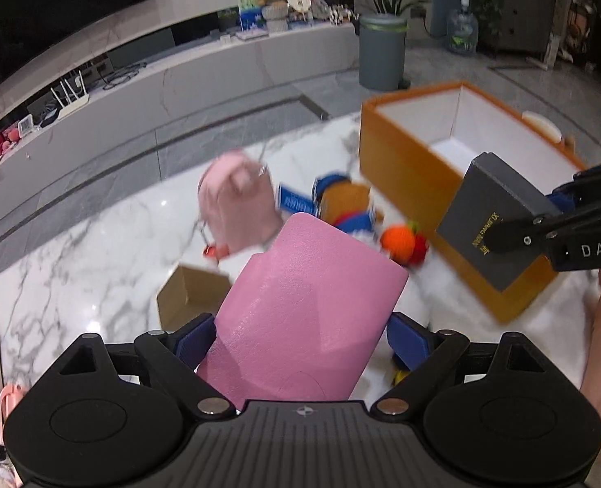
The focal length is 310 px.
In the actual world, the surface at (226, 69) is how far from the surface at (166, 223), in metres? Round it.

Around 1.32 metres

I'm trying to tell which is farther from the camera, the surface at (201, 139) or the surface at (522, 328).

The surface at (201, 139)

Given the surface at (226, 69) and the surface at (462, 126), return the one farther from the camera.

The surface at (226, 69)

